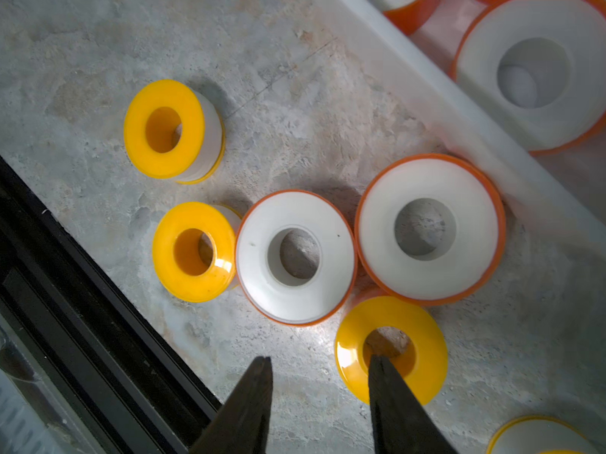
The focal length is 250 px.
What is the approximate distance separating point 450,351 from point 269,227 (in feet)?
0.410

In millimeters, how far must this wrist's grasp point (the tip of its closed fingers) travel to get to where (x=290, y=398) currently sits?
94

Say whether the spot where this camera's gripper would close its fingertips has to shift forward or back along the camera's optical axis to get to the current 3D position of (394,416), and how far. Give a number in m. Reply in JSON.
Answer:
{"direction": "back", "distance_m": 0.028}

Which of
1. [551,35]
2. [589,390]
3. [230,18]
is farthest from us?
[230,18]

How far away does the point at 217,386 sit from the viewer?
183 millimetres

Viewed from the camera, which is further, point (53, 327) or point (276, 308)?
point (53, 327)

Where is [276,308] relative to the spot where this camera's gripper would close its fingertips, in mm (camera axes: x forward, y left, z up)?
(46, 19, 8)

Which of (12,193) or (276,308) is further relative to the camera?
(12,193)

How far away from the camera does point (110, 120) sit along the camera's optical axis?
199 mm

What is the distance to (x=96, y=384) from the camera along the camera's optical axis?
20.6 cm

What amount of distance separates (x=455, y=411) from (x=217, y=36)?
0.883 feet

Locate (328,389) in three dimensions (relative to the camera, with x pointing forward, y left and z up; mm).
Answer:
(164, -17, -97)

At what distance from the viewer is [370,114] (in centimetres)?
15.4

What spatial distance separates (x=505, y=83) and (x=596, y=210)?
78 millimetres

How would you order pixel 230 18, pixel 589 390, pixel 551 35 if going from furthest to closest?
pixel 230 18 → pixel 589 390 → pixel 551 35

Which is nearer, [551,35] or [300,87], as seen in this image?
[551,35]

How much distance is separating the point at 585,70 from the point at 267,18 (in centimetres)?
17.3

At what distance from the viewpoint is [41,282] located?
21.6 cm

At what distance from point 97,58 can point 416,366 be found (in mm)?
293

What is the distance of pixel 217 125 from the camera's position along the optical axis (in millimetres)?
168

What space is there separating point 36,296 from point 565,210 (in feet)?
1.101

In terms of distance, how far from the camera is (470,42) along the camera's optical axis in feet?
0.382

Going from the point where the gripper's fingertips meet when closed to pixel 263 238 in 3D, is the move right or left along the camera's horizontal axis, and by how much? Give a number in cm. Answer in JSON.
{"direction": "left", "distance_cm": 2.7}

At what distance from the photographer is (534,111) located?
0.112 meters

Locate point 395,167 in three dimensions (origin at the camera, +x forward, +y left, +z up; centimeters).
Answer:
(12.9, -4.8, 2.9)

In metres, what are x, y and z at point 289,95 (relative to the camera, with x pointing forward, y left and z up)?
(0.166, 0.008, 0.080)

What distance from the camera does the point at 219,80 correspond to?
17.7 centimetres
